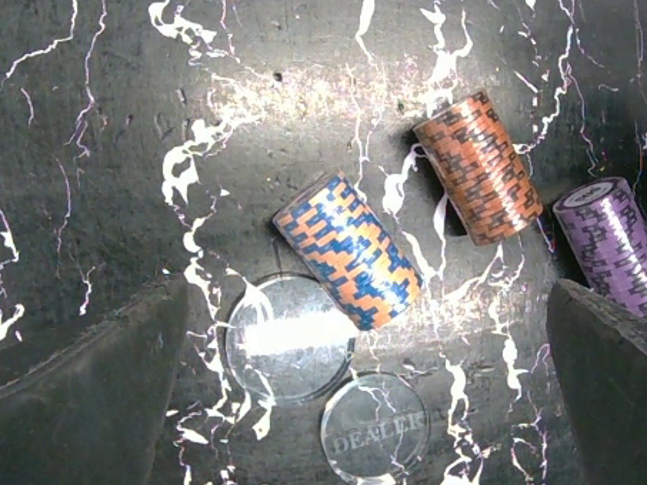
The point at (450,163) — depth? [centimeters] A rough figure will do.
I'd say 29 centimeters.

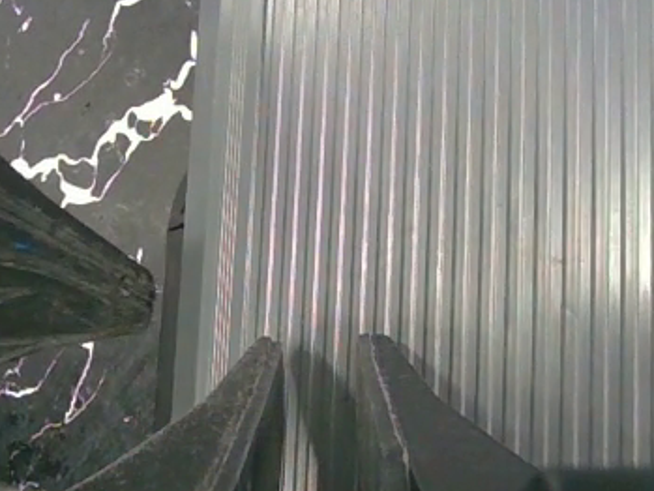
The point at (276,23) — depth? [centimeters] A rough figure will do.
I'd say 17 centimeters.

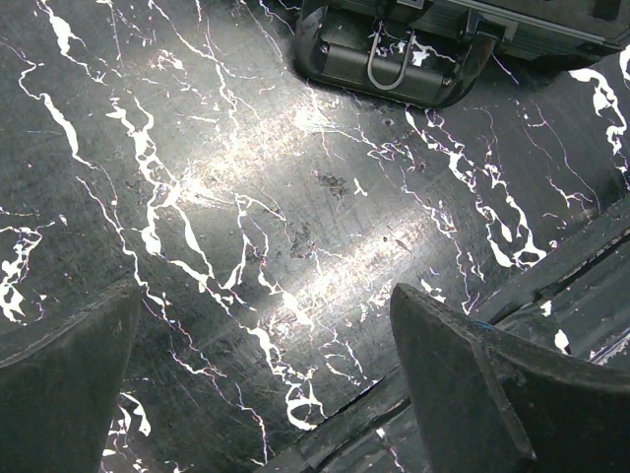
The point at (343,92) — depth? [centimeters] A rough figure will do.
I'd say 33 centimeters.

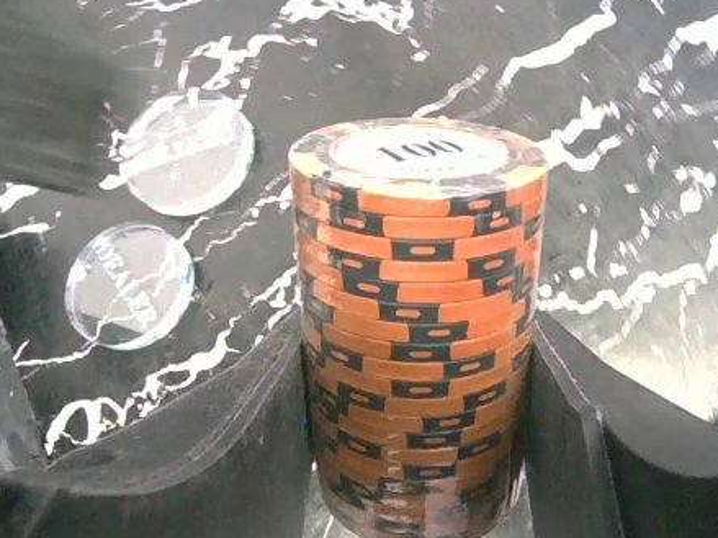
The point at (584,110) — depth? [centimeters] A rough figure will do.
I'd say 30 centimeters.

